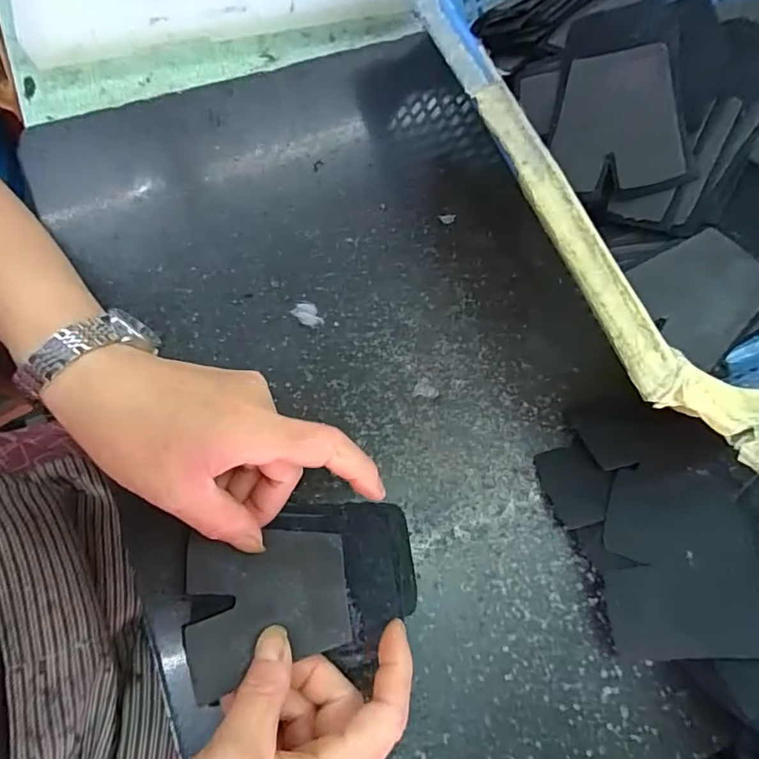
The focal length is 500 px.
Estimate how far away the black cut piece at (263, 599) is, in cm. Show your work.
Edge pixels: (199, 535), (199, 704)
Physical size ≈ 8.0 cm
Size in the image = 704 - 535 = 169 px
Distance from the camera = focal length * physical size / size in the image = 500 * 8.0 / 169 = 23.7 cm
